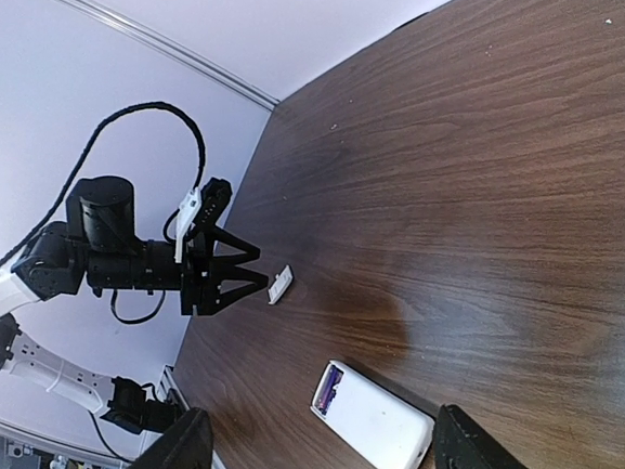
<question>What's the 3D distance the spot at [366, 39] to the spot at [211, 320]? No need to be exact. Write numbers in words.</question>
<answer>Six hundred five millimetres</answer>
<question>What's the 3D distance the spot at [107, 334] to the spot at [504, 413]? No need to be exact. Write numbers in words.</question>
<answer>Eight hundred seven millimetres</answer>
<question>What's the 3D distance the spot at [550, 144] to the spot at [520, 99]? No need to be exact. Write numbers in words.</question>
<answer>Sixty-three millimetres</answer>
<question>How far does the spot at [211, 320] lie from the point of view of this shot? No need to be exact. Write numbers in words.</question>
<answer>Six hundred sixty-six millimetres</answer>
